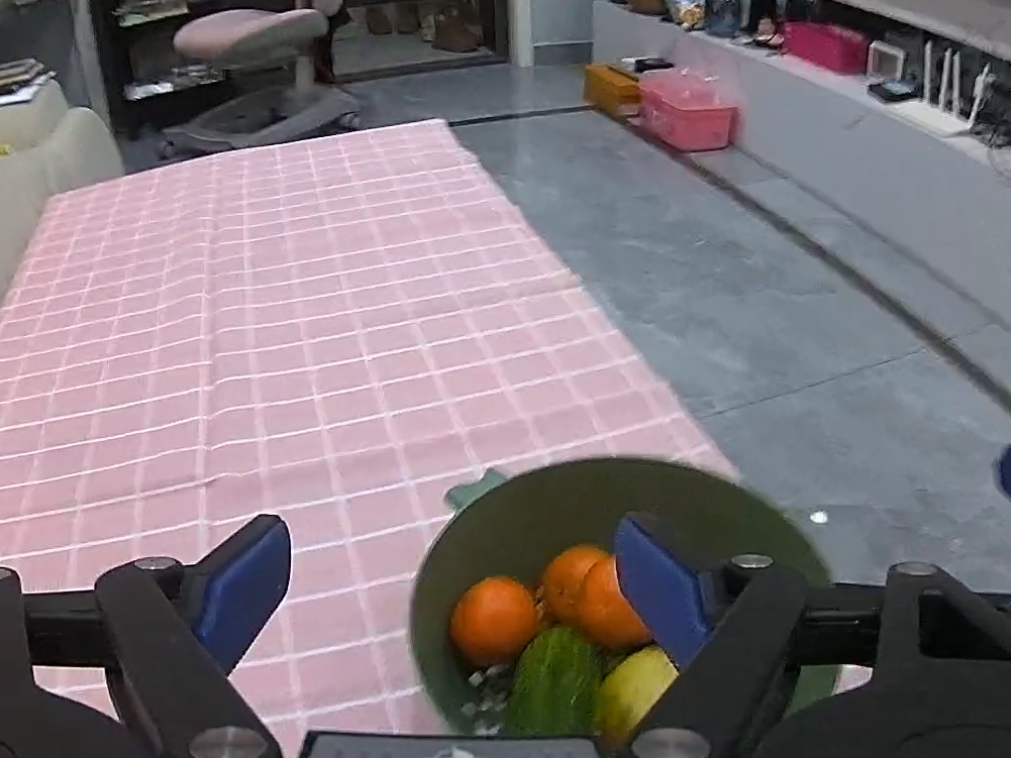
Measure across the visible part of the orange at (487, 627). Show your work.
Actual size ≈ 4.5 cm
Edges: (463, 659), (523, 583)
Size in pixels = √((523 − 463)² + (659 − 583)²) = 97 px
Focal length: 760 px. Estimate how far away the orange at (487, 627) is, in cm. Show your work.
Distance = focal length × actual size ÷ size in pixels = 760 × 4.5 ÷ 97 = 35.3 cm
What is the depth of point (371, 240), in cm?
78.4
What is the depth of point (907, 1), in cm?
153.1
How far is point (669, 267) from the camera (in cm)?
152.4
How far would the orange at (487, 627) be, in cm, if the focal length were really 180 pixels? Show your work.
Distance = focal length × actual size ÷ size in pixels = 180 × 4.5 ÷ 97 = 8.4 cm
